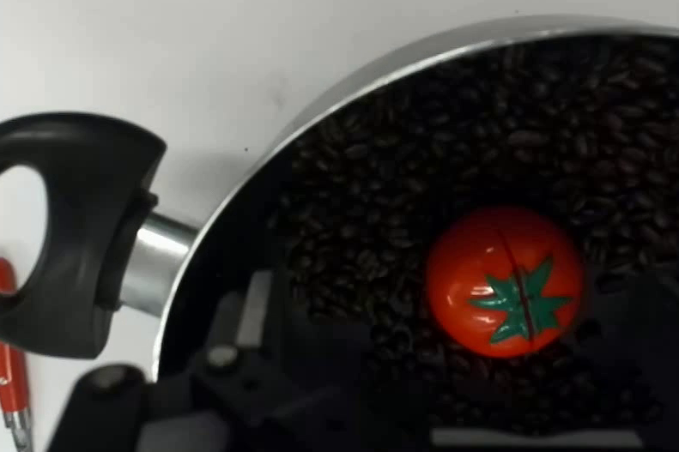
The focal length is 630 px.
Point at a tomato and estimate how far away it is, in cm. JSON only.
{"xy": [502, 272], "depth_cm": 22.7}
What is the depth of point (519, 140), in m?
0.245
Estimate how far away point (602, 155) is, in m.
0.242
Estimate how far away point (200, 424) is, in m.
0.111
